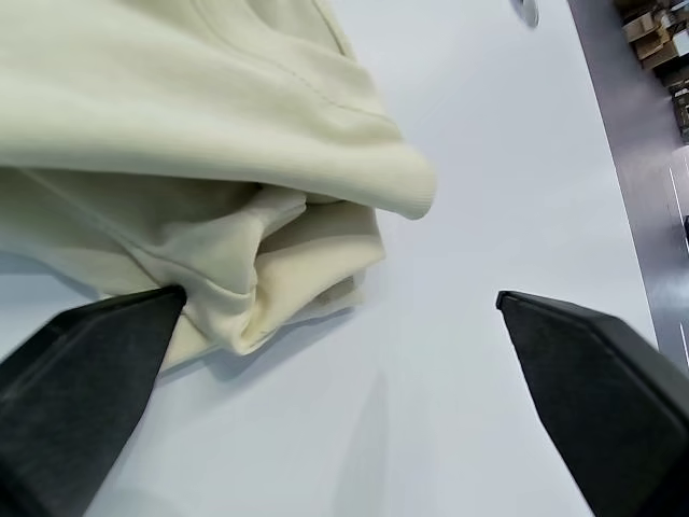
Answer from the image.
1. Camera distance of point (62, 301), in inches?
approx. 3.4 inches
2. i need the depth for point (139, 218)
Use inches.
approx. 3.3 inches
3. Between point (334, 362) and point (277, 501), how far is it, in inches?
approx. 1.9 inches
